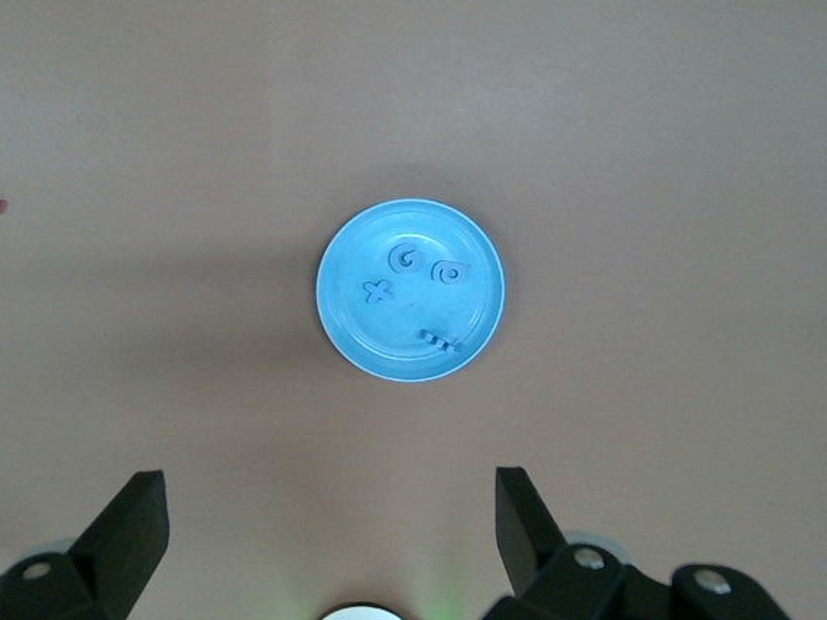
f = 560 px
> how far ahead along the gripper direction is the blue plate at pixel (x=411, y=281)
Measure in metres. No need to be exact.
~0.44 metres
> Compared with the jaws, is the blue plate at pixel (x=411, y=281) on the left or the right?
right
